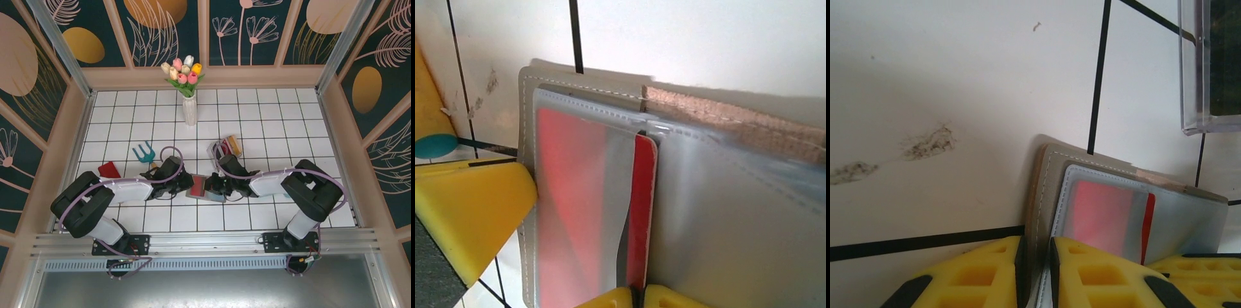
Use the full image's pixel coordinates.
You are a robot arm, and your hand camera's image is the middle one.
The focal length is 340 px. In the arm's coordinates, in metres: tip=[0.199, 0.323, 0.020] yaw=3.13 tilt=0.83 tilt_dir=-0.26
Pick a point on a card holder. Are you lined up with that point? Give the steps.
Card holder: at (759, 229)
Going straight down, the gripper lands at: (650, 297)
Gap right in the image ≈ 0.030 m
Gap up in the image ≈ 0.030 m
Image right, in the arm's axes = (cos(yaw), sin(yaw)) = (cos(3.13), sin(3.13)) = (-1.000, 0.012)
Image up, in the arm's axes = (-sin(yaw), cos(yaw)) = (-0.012, -1.000)
Move = gap right * image right + gap up * image up = 0.030 * (-1.000, 0.012) + 0.030 * (-0.012, -1.000) = (-0.030, -0.030) m
Goal = tip + move = (0.199, 0.323) + (-0.030, -0.030) = (0.169, 0.293) m
Length of the move = sqrt((-0.030)^2 + (-0.030)^2) = 0.042 m
Lined up (within 0.02 m)? 0.042 >= 0.02, so no
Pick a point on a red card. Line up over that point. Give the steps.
Red card: at (644, 204)
Going straight down, the gripper lands at: (650, 297)
Gap right in the image ≈ -0.001 m
Gap up in the image ≈ 0.028 m
Image right, in the arm's axes = (cos(yaw), sin(yaw)) = (cos(3.13), sin(3.13)) = (-1.000, 0.012)
Image up, in the arm's axes = (-sin(yaw), cos(yaw)) = (-0.012, -1.000)
Move = gap right * image right + gap up * image up = -0.001 * (-1.000, 0.012) + 0.028 * (-0.012, -1.000) = (0.001, -0.028) m
Goal = tip + move = (0.199, 0.323) + (0.001, -0.028) = (0.200, 0.295) m
Length of the move = sqrt(0.001^2 + (-0.028)^2) = 0.028 m
Lined up already (within 0.02 m)? 0.028 >= 0.02, so no
